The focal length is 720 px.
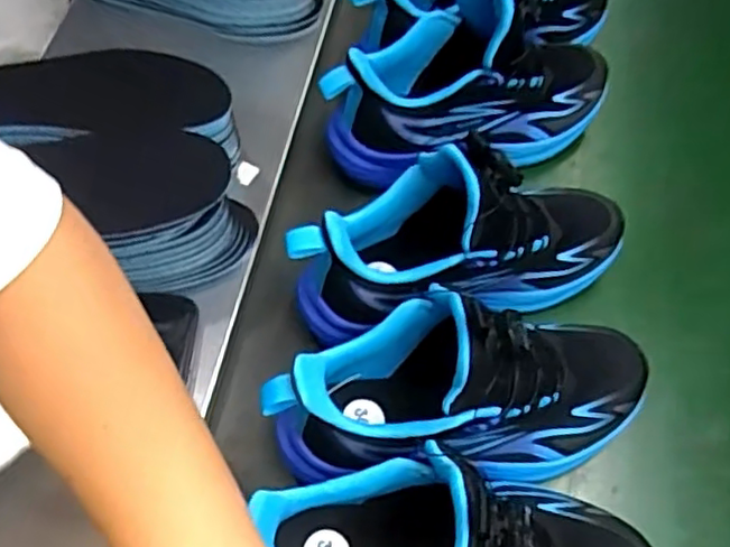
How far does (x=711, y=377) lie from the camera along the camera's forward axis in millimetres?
532

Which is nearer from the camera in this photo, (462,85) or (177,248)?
(177,248)

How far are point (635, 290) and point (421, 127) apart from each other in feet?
0.677

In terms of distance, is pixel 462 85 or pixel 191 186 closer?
pixel 191 186

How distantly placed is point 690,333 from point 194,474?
0.421 metres

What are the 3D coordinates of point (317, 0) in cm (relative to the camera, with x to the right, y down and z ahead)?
(-4.4, -25.0, 66.6)

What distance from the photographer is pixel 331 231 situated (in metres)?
0.439

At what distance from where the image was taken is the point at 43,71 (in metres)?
0.499

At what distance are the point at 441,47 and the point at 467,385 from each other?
31.1 cm

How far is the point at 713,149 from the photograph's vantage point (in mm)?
638

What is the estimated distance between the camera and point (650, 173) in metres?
0.625

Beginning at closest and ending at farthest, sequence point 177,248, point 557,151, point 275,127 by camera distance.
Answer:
point 177,248, point 557,151, point 275,127

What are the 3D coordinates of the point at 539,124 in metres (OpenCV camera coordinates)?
(0.139, -0.119, 0.594)

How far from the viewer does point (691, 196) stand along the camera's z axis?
616 mm

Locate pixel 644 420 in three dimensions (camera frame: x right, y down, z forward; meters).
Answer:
(0.189, 0.101, 0.507)

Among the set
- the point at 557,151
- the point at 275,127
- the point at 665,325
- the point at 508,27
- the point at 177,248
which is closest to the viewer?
the point at 177,248

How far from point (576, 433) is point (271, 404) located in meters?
0.195

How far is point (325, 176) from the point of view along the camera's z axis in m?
0.609

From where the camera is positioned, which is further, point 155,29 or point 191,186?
point 155,29

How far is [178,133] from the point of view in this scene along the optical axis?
1.517 ft

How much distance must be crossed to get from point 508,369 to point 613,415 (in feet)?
0.380

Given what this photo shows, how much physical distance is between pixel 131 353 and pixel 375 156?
1.135 ft

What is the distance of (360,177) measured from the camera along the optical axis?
582mm
